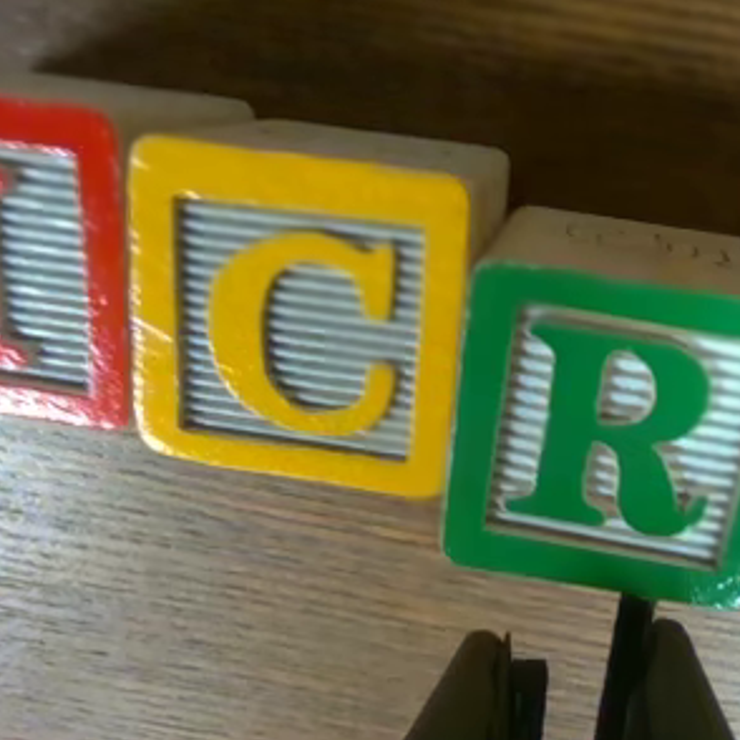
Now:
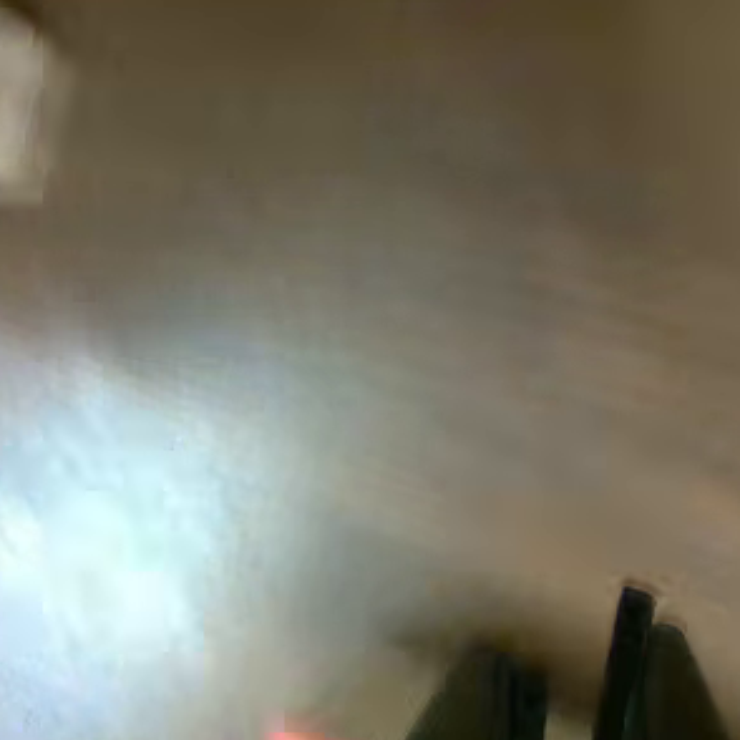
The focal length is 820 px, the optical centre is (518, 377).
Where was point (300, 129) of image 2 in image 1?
out of view
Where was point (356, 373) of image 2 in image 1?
out of view
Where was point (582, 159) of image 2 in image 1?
out of view
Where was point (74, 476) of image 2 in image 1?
out of view
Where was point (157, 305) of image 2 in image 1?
out of view
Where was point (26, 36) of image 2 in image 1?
out of view
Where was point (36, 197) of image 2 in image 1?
out of view
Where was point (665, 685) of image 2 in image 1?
on the gripper
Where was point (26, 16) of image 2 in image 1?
out of view
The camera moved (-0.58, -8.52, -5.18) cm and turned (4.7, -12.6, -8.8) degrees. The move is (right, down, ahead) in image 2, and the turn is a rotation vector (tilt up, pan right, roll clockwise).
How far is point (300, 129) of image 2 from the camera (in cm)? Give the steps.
Same point in image 1: out of view, so can't triangulate
Depth ≈ 14.1 cm
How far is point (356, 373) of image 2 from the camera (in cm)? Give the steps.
Same point in image 1: out of view, so can't triangulate
Depth ≈ 14.9 cm
